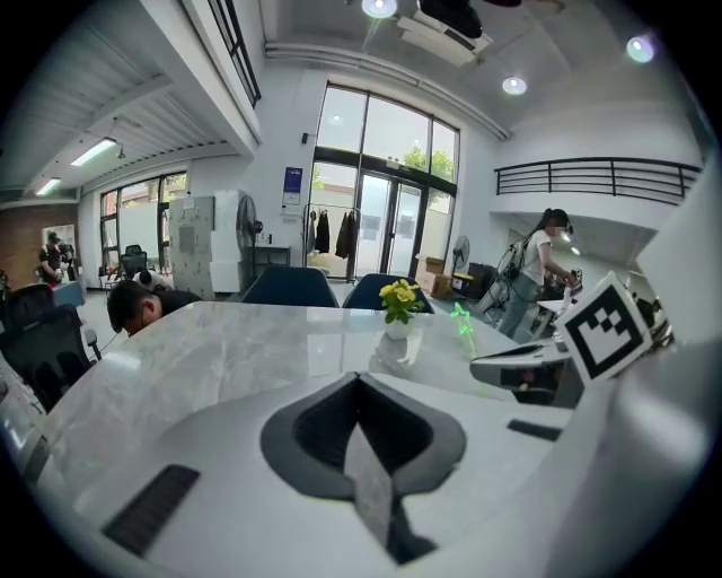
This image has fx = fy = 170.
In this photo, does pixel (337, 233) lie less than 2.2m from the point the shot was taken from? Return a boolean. False
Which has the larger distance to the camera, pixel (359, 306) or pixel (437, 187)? Pixel (437, 187).
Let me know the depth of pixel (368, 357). 0.35m.
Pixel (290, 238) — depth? 2.76m.
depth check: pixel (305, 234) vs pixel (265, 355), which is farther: Pixel (305, 234).
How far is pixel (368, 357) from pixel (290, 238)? 2.89m.
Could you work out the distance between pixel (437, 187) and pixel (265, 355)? 4.51m.
